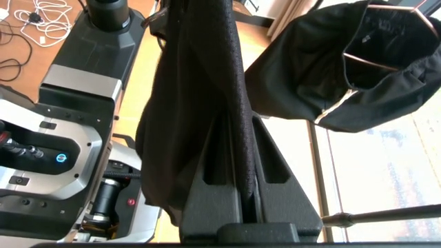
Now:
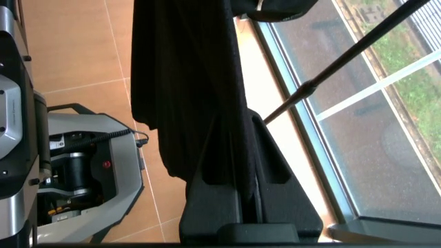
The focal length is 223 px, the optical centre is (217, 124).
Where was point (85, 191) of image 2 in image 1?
[103, 219]
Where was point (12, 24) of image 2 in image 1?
[118, 93]
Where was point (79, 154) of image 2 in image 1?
[113, 182]
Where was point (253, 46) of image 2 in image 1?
[302, 133]
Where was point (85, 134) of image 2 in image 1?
[125, 166]
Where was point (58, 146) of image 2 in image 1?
hidden
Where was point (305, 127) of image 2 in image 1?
[333, 234]
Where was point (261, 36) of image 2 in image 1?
[312, 126]
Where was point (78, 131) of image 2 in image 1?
[120, 162]
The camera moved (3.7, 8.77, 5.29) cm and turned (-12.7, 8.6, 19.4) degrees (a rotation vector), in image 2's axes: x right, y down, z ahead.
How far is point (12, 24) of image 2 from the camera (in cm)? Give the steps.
In image 1: (118, 93)
Lens distortion: small
Corrected for the turn = (118, 93) rotated by (12.7, -8.6, -19.4) degrees = (55, 82)
Parallax in y = 82 - 24 = 58 px
Pixels from centre = 82 - 124 = -42 px
Depth = (focal length × move down - pixels from centre × move ahead) / parallax = (223 × 8.77 - (-42) × 5.29) / 58 = (1955.71 - (-222.18)) / 58 = 2177.89 / 58 = 37.5 cm
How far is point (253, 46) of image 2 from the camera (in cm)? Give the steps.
In image 1: (302, 133)
Lens distortion: small
Corrected for the turn = (302, 133) rotated by (12.7, -8.6, -19.4) degrees = (258, 62)
Parallax in y = 62 - 46 = 16 px
Pixels from centre = 62 - 124 = -62 px
Depth = (focal length × move down - pixels from centre × move ahead) / parallax = (223 × 8.77 - (-62) × 5.29) / 16 = (1955.71 - (-327.98)) / 16 = 2283.69 / 16 = 142.7 cm
